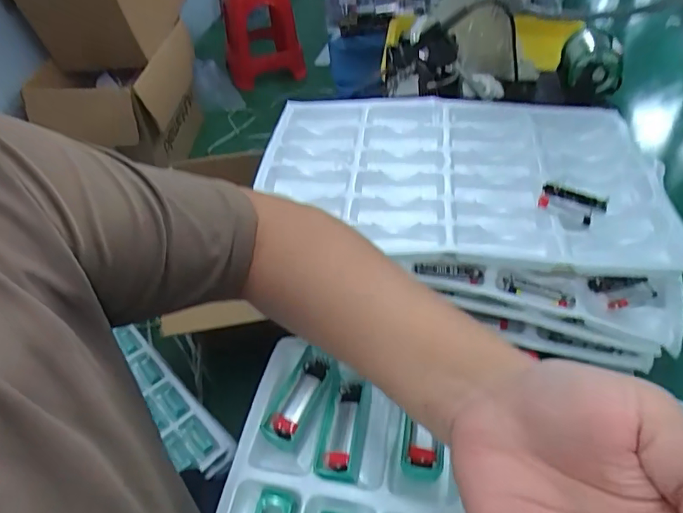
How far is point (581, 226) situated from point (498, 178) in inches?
4.57

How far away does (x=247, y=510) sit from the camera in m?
0.330

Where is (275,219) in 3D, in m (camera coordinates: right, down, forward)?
(-0.049, -0.027, 0.368)

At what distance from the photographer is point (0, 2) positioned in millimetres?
2004

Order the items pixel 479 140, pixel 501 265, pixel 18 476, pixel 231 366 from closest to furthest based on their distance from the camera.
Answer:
pixel 18 476, pixel 501 265, pixel 479 140, pixel 231 366

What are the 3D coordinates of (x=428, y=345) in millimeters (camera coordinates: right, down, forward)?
(47, 48, 274)

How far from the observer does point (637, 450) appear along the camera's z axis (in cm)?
18.6

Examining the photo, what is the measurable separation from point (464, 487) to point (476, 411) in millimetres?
34

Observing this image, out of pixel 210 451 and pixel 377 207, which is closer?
pixel 377 207

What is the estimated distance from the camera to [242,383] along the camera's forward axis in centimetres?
144.6

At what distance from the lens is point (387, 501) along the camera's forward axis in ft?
1.053

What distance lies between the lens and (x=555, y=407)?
0.210 metres

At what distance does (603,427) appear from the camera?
0.194 meters

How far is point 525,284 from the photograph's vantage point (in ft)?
1.686

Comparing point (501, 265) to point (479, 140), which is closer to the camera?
point (501, 265)

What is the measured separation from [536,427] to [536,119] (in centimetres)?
57.1

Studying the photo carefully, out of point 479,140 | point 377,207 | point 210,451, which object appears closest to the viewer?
point 377,207

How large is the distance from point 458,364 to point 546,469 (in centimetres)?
6.7

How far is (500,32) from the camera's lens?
75.4cm

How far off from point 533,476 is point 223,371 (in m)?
1.338

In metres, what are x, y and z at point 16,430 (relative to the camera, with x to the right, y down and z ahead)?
(-0.139, 0.074, 0.208)

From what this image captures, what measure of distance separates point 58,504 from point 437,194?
0.460 m

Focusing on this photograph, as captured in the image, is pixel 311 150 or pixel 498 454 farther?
pixel 311 150
